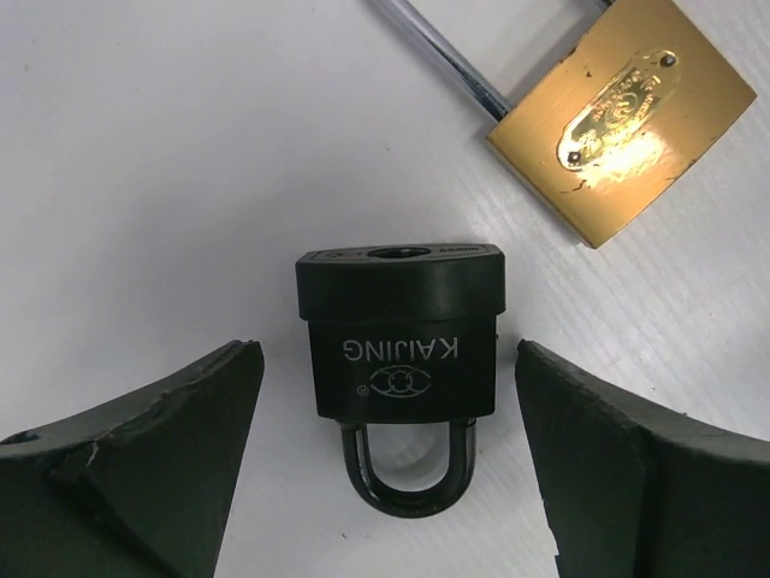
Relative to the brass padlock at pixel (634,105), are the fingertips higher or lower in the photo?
lower

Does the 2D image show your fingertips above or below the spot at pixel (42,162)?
below

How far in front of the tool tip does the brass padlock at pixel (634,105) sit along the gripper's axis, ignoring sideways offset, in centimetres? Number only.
3.2

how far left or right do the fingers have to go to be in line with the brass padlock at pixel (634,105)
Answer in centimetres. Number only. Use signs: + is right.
+6.3

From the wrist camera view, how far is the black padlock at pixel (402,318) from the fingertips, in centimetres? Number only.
3.0

